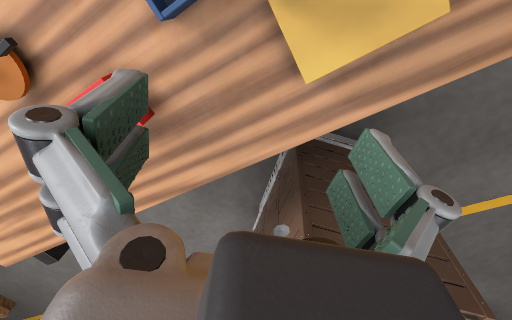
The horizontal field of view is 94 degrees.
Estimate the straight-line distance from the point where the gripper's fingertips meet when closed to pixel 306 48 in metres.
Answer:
0.234

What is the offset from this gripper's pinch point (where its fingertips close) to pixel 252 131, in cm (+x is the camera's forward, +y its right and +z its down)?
(31.1, -0.5, -4.3)

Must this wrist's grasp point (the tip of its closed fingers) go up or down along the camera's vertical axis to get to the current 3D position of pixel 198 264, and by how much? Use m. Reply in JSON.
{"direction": "down", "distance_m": 0.032}

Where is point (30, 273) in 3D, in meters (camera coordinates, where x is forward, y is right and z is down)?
(2.501, -2.349, 1.182)

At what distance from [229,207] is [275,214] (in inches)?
27.23

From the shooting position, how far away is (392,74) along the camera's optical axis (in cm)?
36.9

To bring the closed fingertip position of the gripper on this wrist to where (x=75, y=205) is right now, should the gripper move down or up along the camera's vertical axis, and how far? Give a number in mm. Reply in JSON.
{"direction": "down", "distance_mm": 21}

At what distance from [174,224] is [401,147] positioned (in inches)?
63.48

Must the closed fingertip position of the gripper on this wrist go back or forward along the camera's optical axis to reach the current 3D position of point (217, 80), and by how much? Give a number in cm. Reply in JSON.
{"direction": "forward", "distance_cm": 26.3}

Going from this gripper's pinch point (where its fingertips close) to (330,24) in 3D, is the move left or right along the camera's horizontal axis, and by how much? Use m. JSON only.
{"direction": "right", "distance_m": 0.094}

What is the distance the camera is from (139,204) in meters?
0.588

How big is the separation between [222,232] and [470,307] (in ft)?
4.867

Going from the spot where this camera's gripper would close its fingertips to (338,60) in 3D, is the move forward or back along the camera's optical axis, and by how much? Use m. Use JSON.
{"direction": "forward", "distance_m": 0.183}

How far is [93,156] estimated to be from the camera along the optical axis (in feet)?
0.211

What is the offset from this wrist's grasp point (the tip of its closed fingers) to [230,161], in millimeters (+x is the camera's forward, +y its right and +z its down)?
(354, -50, 13)

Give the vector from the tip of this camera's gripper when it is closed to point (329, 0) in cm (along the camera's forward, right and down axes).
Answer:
(14.7, 8.9, -17.8)

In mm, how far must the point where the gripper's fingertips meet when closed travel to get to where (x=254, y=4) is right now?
286

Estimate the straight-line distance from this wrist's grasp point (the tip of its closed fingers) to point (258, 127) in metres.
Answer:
0.309

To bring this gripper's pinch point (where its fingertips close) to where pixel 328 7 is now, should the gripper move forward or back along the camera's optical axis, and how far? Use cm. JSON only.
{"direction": "forward", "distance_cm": 15.1}

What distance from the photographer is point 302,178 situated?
849 millimetres
